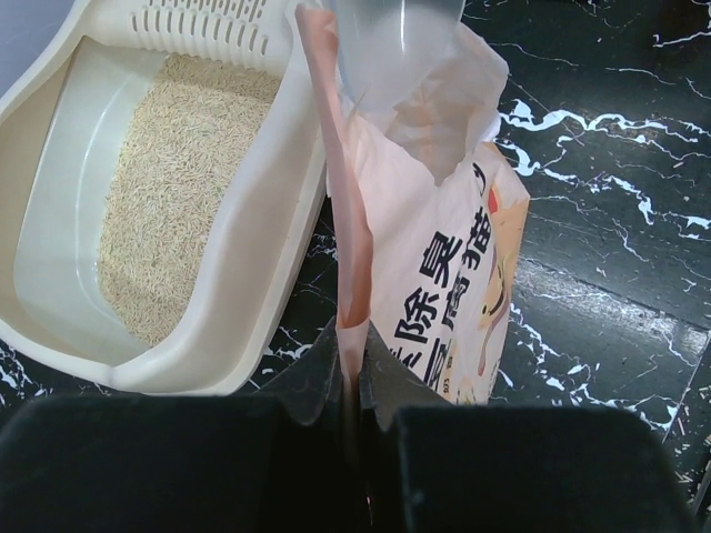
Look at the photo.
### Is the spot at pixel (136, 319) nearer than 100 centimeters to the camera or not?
Yes.

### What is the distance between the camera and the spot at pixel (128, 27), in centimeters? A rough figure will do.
Roughly 38 centimeters.

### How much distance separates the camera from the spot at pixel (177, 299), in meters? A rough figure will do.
Roughly 0.42 meters.

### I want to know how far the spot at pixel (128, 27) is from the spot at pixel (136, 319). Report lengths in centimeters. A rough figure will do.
Roughly 27 centimeters.

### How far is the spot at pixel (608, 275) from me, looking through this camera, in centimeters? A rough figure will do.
Roughly 35 centimeters.

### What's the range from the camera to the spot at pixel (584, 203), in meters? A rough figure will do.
Roughly 0.36 meters.

